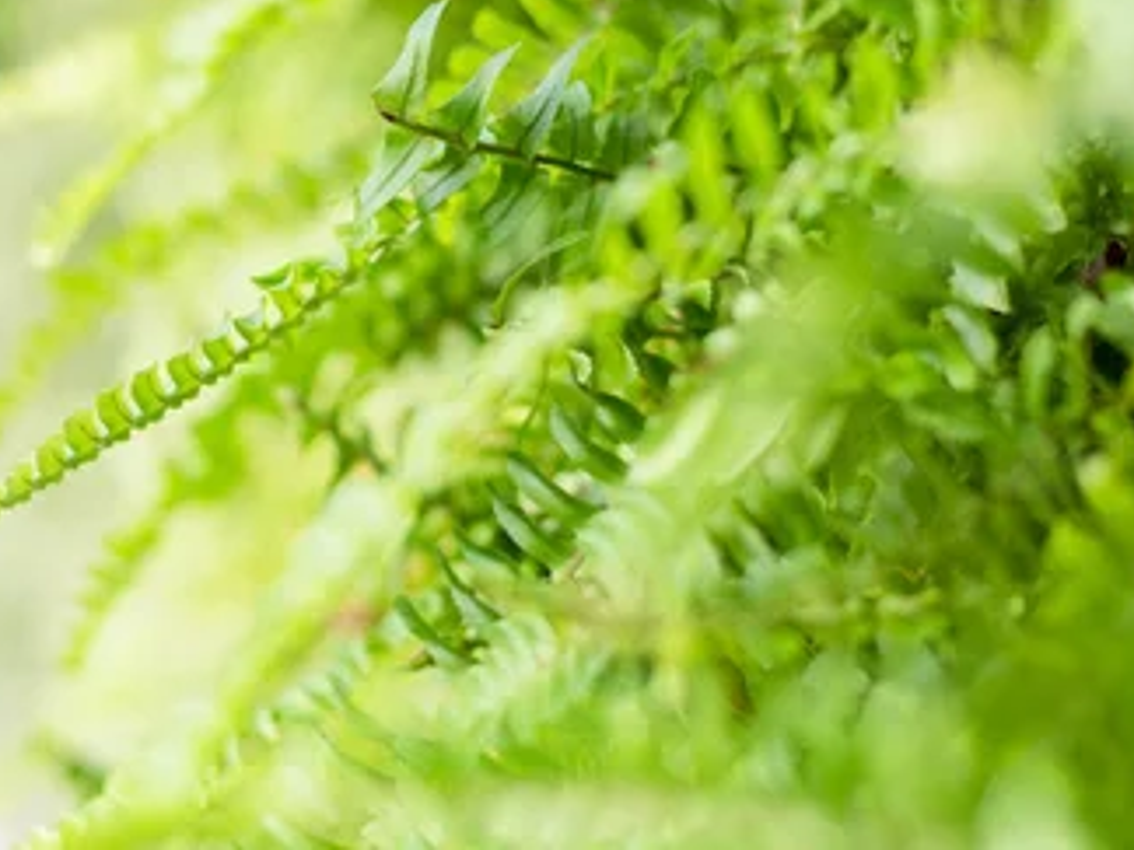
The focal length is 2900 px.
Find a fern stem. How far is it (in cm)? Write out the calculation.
Location: (495, 148)
Edges: (383, 117), (610, 180)
Size in the image = √((610 - 383)² + (180 - 117)²) = 236 px
True size ≈ 5.8 cm
Depth = focal length · true size / size in the image = 2900 · 5.8 / 236 = 71.3 cm
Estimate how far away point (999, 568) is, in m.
0.693
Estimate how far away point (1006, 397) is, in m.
0.693
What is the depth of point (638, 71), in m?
0.749
